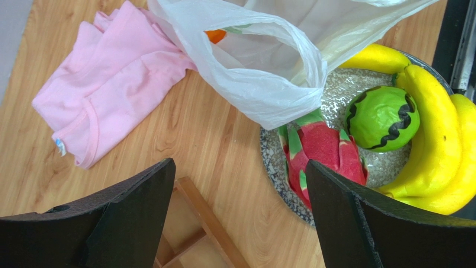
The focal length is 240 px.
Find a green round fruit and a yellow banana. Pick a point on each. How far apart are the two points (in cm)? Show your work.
Green round fruit: pixel (382, 115), depth ≈ 26.9 cm
Yellow banana: pixel (424, 179), depth ≈ 27.3 cm
Difference in the image plane ≈ 8.8 cm
Depth difference = 27.3 - 26.9 = 0.4 cm
Distance = √(difference in the image plane² + depth difference²) = √(8.8² + 0.4²) = 8.8 cm
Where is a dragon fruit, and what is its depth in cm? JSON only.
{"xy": [322, 144], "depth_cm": 27.2}
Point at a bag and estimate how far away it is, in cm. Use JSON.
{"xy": [286, 30], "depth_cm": 21.6}
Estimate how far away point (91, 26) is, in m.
0.409
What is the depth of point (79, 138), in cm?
39.6
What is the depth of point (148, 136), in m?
0.403
